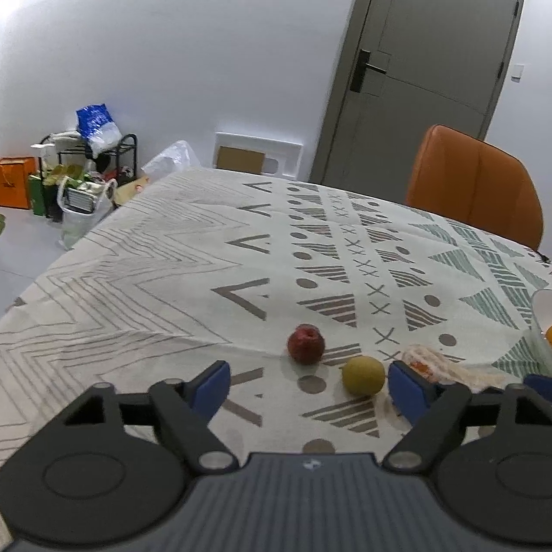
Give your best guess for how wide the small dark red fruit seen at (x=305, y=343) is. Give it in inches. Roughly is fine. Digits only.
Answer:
1
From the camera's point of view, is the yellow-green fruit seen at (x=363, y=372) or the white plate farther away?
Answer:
white plate
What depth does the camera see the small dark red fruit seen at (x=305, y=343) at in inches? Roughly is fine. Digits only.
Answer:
8
